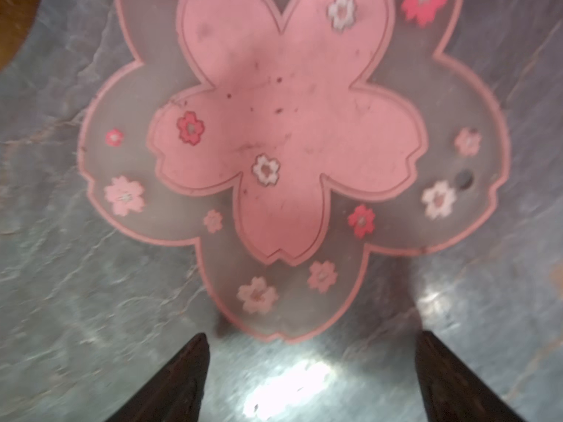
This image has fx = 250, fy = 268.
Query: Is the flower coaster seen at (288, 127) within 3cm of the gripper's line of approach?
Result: no
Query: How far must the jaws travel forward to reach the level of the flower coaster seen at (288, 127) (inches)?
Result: 1.3
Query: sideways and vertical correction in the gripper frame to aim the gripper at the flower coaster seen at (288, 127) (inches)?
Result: left 0.2, up 2.8
